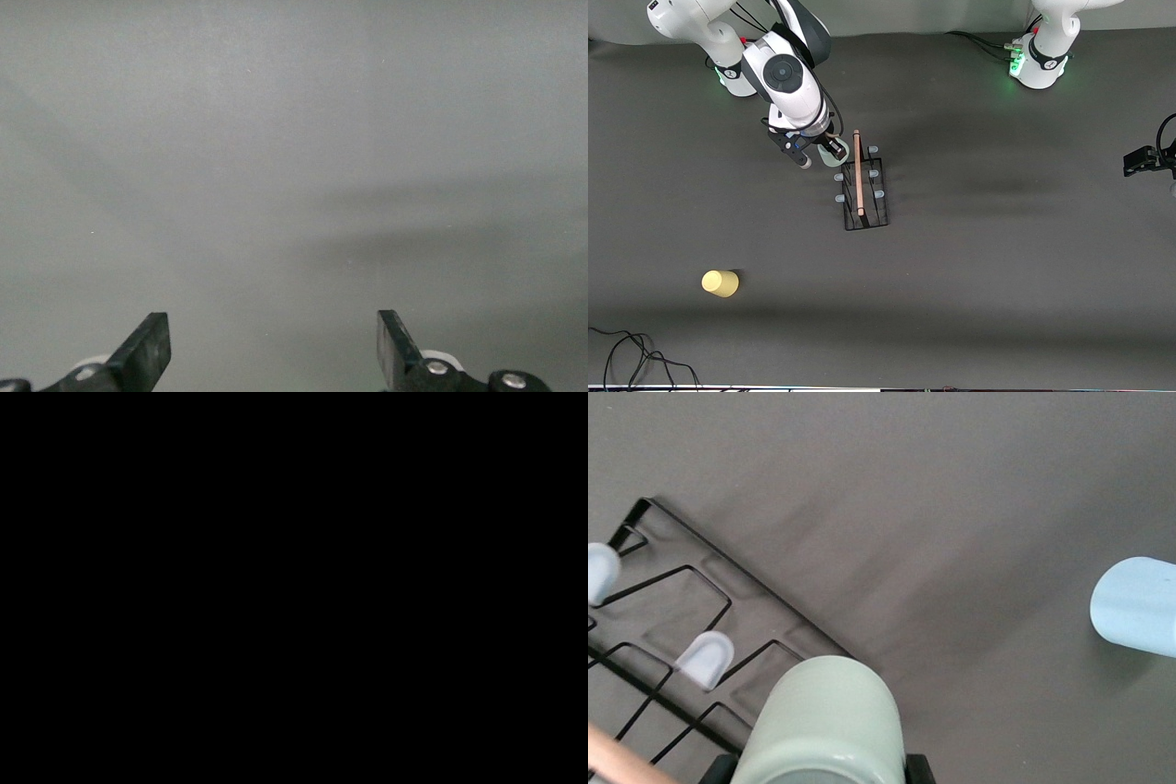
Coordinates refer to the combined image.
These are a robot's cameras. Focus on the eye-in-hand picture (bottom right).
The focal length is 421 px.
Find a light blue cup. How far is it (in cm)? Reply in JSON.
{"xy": [1142, 606], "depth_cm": 30.5}
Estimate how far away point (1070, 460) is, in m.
0.325
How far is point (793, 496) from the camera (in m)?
0.320
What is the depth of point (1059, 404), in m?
0.314
